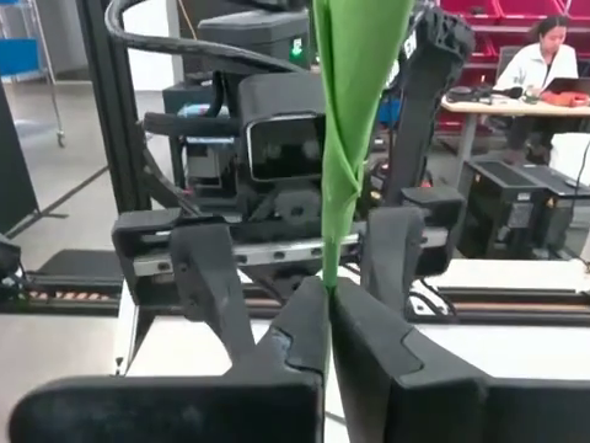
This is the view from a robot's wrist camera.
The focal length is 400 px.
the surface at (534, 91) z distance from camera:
282 centimetres
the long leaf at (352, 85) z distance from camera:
8 centimetres
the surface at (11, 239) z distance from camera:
248 centimetres
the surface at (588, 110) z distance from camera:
259 centimetres
